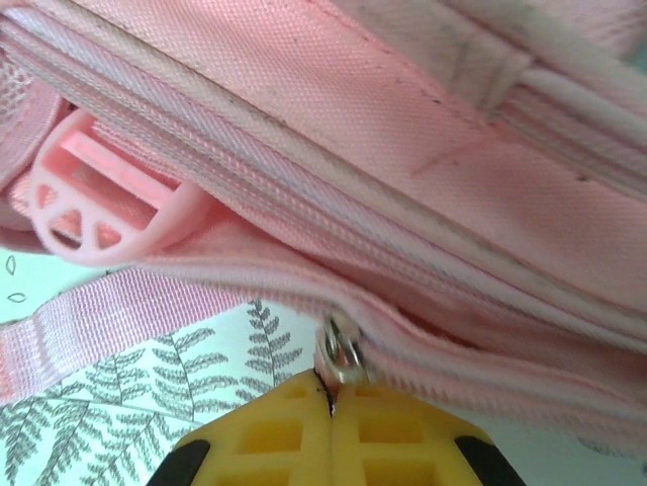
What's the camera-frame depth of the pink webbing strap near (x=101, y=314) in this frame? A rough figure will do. around 13 centimeters
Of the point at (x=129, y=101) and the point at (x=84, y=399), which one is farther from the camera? the point at (x=84, y=399)
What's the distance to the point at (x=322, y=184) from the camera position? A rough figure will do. around 8 centimeters
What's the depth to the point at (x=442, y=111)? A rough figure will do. around 7 centimeters
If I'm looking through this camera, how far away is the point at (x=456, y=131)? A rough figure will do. around 7 centimeters
